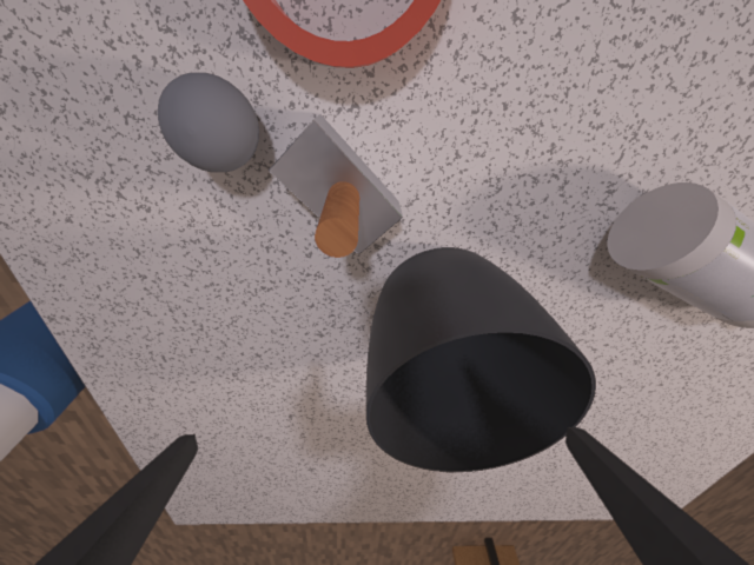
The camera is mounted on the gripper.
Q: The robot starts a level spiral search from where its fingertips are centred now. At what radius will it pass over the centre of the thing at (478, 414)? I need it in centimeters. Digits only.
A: 7.6
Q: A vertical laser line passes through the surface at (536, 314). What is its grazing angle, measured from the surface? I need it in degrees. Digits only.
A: 2
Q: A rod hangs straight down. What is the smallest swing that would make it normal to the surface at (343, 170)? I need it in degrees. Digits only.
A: 0
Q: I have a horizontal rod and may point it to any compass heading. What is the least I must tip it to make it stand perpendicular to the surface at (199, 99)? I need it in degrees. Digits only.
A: 53
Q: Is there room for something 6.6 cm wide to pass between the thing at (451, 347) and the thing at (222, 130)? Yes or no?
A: yes
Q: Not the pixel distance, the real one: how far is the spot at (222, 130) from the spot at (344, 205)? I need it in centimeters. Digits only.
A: 6.3
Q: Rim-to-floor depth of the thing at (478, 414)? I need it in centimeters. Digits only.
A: 9.1
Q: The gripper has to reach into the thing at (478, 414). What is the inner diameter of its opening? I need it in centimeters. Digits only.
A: 10.9
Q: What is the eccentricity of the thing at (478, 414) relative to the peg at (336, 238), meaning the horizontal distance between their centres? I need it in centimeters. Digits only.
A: 11.1
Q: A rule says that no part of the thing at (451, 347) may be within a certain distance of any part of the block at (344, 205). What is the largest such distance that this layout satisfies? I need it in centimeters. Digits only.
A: 2.9
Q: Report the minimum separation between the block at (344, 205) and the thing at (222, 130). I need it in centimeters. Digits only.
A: 1.0
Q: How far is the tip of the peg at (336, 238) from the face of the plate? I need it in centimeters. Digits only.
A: 5.0
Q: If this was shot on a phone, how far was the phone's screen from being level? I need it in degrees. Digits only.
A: 33
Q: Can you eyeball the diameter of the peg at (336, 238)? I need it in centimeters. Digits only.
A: 1.7
